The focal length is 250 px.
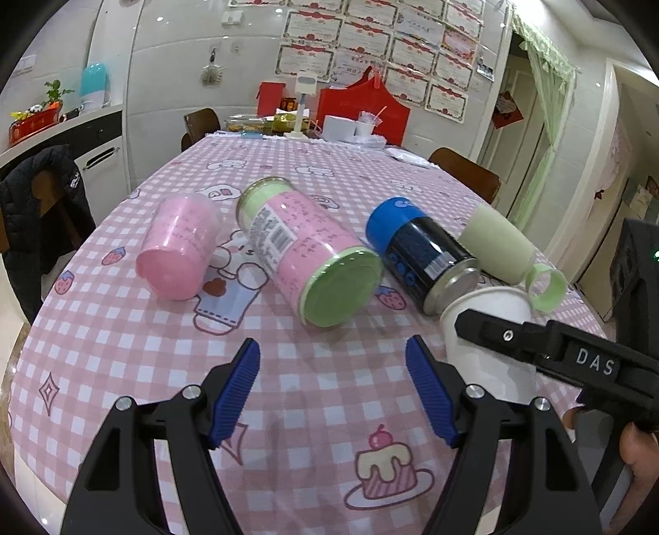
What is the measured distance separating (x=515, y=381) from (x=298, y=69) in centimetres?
136.5

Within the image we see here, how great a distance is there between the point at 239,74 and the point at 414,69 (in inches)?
35.61

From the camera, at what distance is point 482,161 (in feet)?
6.383

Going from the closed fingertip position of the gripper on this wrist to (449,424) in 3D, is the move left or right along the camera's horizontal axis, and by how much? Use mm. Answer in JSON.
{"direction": "right", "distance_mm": 37}

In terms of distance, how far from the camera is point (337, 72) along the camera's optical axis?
0.964 metres

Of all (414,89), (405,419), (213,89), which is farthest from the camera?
(414,89)

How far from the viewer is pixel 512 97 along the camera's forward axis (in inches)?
55.44

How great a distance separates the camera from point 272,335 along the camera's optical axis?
172mm

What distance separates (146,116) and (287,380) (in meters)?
1.507

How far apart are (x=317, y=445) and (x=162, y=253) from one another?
15.2cm

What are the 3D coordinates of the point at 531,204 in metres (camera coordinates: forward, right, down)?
(1.655, 1.749, -0.619)

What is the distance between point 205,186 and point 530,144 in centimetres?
245.8

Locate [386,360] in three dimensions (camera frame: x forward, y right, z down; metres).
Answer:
(0.173, 0.040, 0.061)

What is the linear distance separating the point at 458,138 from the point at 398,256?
1.521m

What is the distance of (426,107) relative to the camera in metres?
1.129

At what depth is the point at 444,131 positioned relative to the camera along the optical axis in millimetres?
1236

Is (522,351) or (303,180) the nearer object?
(522,351)

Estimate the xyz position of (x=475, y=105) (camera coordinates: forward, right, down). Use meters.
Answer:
(1.116, 0.891, -1.052)

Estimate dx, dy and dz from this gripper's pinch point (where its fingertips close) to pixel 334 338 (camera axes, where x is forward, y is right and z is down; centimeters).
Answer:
(5.0, 0.2, 1.1)

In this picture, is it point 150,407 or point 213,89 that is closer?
point 150,407

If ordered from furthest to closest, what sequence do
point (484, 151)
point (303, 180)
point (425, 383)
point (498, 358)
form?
point (484, 151), point (303, 180), point (498, 358), point (425, 383)

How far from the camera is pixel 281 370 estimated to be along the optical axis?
152 millimetres

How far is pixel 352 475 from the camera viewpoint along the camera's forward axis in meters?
0.106

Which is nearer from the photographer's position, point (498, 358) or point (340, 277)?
point (498, 358)

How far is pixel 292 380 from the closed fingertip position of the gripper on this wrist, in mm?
43

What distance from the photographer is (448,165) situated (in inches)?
37.86

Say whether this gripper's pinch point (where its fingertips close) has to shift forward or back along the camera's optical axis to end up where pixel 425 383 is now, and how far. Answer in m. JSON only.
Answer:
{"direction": "back", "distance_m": 0.041}
